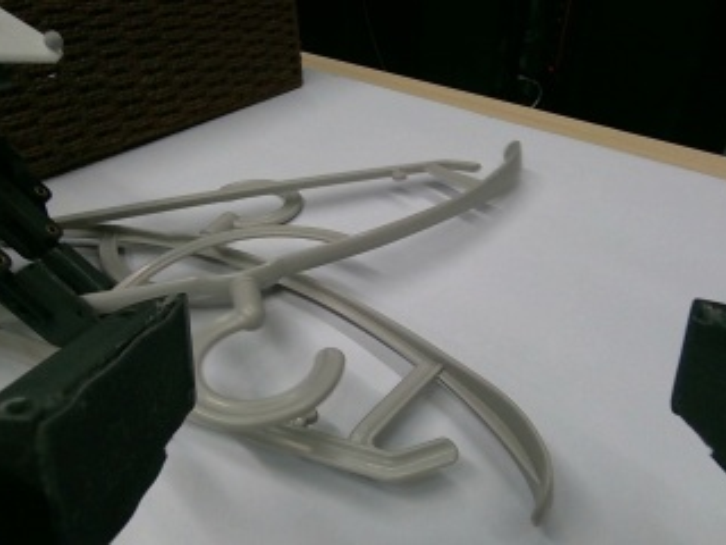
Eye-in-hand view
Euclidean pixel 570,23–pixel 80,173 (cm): 155.9
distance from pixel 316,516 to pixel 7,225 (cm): 18.1
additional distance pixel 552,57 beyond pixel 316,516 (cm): 143.0
